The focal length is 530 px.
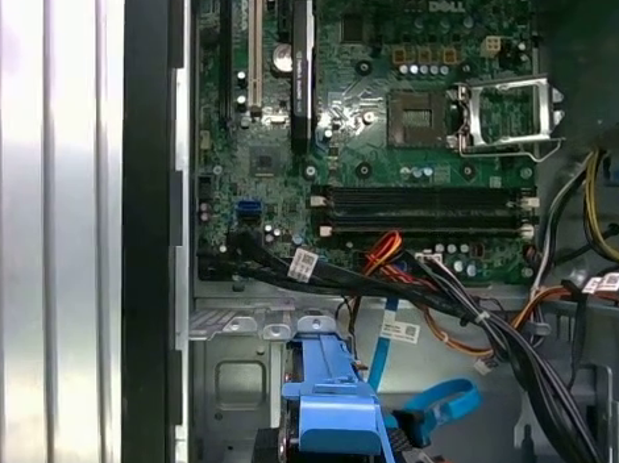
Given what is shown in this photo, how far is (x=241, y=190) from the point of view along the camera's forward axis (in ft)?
1.230

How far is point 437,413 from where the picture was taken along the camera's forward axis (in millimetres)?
217

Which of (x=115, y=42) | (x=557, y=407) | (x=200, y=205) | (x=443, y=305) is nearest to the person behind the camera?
(x=557, y=407)

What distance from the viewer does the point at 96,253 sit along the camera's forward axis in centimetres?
38.6

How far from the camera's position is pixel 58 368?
380 millimetres

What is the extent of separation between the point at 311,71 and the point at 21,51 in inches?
9.23

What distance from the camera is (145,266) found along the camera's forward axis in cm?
21.5

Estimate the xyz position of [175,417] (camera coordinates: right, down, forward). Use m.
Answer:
(-0.057, 0.079, 0.217)

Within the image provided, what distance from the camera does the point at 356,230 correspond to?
0.361 meters

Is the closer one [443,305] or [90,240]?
[443,305]

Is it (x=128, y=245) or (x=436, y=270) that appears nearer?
(x=128, y=245)

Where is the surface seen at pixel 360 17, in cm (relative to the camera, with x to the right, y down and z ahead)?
(3.7, -15.6, 38.7)

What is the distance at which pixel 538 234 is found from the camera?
387 mm

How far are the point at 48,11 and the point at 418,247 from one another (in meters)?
0.329

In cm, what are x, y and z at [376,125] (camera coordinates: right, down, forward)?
(4.8, -7.7, 38.4)

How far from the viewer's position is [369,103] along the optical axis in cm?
38.4

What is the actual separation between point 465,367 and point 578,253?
119 millimetres

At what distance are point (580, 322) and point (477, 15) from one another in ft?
0.758

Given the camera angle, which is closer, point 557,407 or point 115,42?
point 557,407

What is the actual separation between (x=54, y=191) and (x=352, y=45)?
24.6 centimetres

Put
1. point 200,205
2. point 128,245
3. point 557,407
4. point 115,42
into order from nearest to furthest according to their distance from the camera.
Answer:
point 128,245 → point 557,407 → point 200,205 → point 115,42

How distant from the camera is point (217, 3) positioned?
38.2 centimetres

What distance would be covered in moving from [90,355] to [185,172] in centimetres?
22.6
